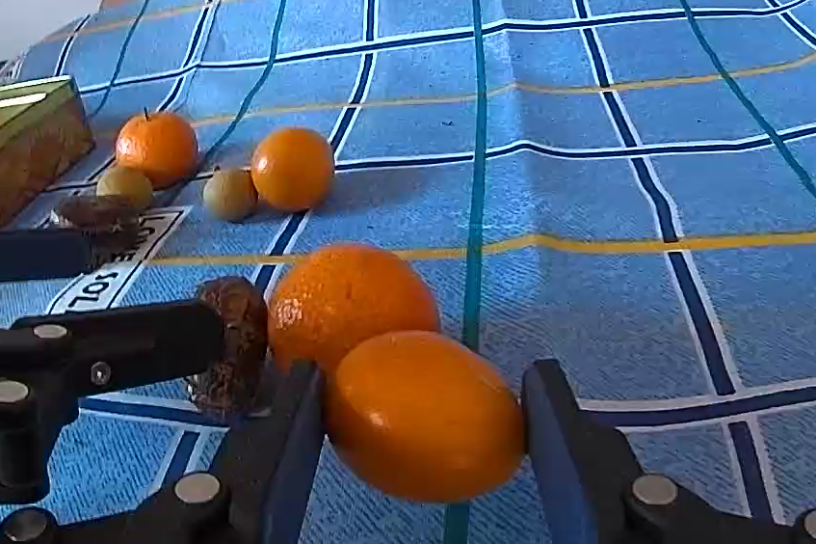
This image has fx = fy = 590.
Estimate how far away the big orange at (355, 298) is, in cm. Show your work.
Physical size ≈ 4.2 cm
Edges: (268, 334), (417, 273)
Size in pixels = √((417 - 268)² + (334 - 273)²) = 161 px
Depth = focal length · physical size / size in pixels = 590 · 4.2 / 161 = 15.4 cm
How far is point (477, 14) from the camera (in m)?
0.402
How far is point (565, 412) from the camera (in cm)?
9.5
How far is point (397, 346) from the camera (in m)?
0.115
